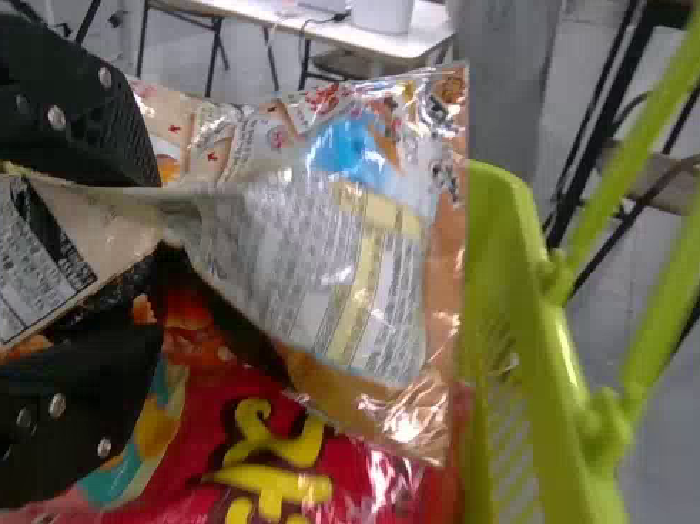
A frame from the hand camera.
Distance of point column 52, row 43 relative to point column 486, row 4 (m)? Just the number.
1.28
Find the depth of point column 512, row 42. Use m. Just the number.
1.27
What's the z-distance of point column 516, row 29 from the camera (m)? Just the number.
1.25
depth of point column 52, row 43
Use m. Just the number.
0.13
Point column 486, row 4 — depth (m)? Just the number.
1.23
depth from camera for point column 660, row 251
Use m. Just the number.
2.10
What depth does the camera see point column 538, row 9 at (m)? Just the number.
1.23
